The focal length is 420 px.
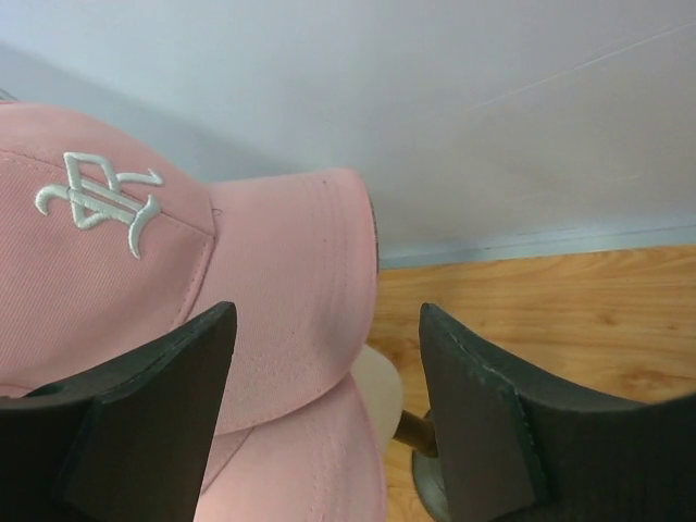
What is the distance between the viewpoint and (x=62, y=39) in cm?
54.0

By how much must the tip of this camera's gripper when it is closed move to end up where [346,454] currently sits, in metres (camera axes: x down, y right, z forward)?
(0.067, 0.007, 0.036)

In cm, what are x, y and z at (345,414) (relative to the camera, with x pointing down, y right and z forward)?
(7.3, 0.0, 19.7)

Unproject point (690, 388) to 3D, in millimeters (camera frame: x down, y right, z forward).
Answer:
(119, 314, 381)

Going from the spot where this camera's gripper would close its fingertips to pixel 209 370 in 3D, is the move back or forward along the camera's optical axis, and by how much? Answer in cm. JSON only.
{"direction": "back", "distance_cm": 2.9}

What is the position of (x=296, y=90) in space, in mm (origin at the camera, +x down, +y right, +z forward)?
(-191, -56, 483)

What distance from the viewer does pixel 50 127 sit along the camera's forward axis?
0.18 m

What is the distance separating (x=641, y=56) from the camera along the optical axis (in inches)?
12.66

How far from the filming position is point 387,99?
0.45 meters

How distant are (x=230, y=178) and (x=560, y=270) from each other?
531mm

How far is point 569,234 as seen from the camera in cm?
54.0

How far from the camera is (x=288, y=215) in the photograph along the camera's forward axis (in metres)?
0.22

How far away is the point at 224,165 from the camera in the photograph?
2.285 ft

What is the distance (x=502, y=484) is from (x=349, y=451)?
0.407ft

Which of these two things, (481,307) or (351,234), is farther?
(481,307)

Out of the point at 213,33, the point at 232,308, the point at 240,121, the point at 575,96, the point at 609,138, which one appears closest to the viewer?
the point at 232,308

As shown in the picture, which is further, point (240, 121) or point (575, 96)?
point (240, 121)

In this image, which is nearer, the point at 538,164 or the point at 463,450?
the point at 463,450

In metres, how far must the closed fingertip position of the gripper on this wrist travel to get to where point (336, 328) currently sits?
0.04

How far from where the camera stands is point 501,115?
41.7cm

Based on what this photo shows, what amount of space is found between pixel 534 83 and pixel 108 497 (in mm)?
415

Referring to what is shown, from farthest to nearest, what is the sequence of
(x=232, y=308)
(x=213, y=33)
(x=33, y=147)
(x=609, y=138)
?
(x=213, y=33)
(x=609, y=138)
(x=33, y=147)
(x=232, y=308)

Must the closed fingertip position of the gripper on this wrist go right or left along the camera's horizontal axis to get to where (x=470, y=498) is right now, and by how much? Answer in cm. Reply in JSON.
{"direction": "right", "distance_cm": 3.4}

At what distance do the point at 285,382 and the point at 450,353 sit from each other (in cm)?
10.6

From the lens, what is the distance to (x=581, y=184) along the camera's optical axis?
0.46 m

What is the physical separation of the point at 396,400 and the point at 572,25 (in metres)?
0.33

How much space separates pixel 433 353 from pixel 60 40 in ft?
2.14
